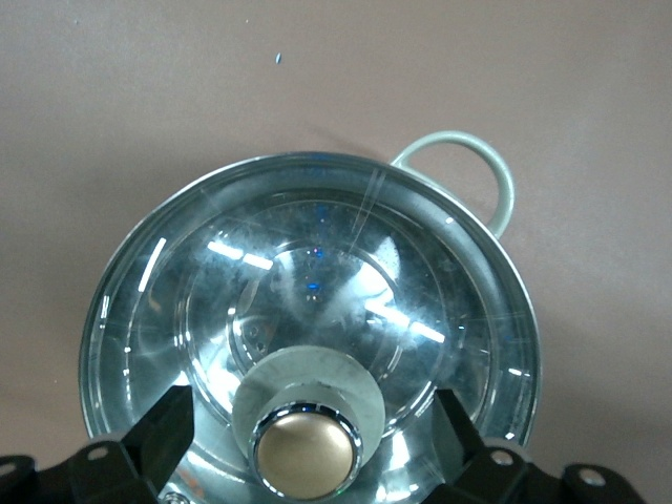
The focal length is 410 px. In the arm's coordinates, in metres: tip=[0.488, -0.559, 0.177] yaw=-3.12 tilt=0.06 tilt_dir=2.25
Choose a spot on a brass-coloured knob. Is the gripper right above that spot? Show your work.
Brass-coloured knob: at (307, 456)
Going straight down, the gripper lands at: (313, 410)
Error right in the image ≈ -0.003 m
Error up in the image ≈ -0.011 m
Image right, in the arm's axes = (cos(yaw), sin(yaw)) = (cos(-3.12), sin(-3.12)) = (-1.000, -0.022)
Image up, in the arm's axes = (-sin(yaw), cos(yaw)) = (0.022, -1.000)
Move = error right * image right + error up * image up = -0.003 * (-1.000, -0.022) + (-0.011) * (0.022, -1.000) = (0.003, 0.011) m
New position = tip + move = (0.488, -0.559) + (0.003, 0.011) = (0.491, -0.548) m
Distance to move = sqrt(0.003^2 + 0.011^2) = 0.011 m
Lined up (within 0.02 m)? 0.011 < 0.02, so yes
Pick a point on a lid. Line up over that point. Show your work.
Lid: at (278, 249)
Going straight down, the gripper lands at: (313, 410)
Error right in the image ≈ -0.025 m
Error up in the image ≈ 0.054 m
Image right, in the arm's axes = (cos(yaw), sin(yaw)) = (cos(-3.12), sin(-3.12)) = (-1.000, -0.022)
Image up, in the arm's axes = (-sin(yaw), cos(yaw)) = (0.022, -1.000)
Move = error right * image right + error up * image up = -0.025 * (-1.000, -0.022) + 0.054 * (0.022, -1.000) = (0.026, -0.053) m
New position = tip + move = (0.488, -0.559) + (0.026, -0.053) = (0.514, -0.612) m
Distance to move = sqrt(0.026^2 + (-0.053)^2) = 0.059 m
Lined up already (within 0.02 m)? 0.059 >= 0.02, so no
